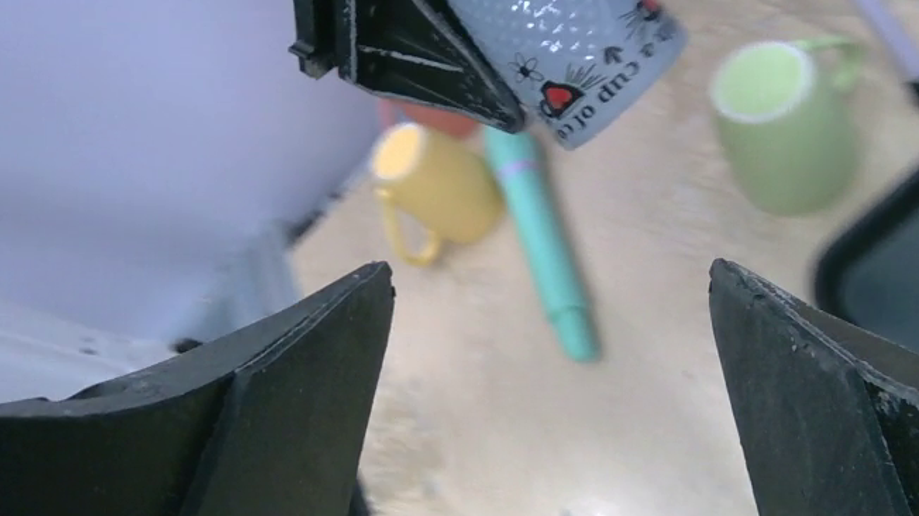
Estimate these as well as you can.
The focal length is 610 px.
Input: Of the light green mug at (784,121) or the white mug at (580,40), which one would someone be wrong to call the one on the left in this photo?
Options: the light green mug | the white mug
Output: the light green mug
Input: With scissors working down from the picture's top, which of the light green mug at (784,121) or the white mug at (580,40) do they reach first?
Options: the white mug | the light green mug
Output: the white mug
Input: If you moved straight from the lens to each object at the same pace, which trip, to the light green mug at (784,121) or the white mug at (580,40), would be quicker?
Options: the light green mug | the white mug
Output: the white mug
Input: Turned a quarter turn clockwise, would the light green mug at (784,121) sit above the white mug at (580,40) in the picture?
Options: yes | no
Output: no
